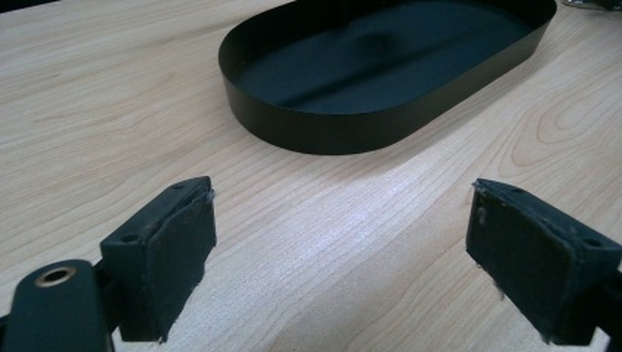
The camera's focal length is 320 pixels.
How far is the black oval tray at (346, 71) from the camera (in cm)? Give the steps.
Real size ≈ 20.0 cm
Opposite edges: (225, 77), (498, 77)
Size in the image = 498 - 225 = 273 px
Depth = focal length * real size / size in the image = 320 * 20.0 / 273 = 23.4 cm
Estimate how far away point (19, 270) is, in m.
0.15
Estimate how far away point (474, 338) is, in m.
0.12
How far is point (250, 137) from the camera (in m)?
0.20
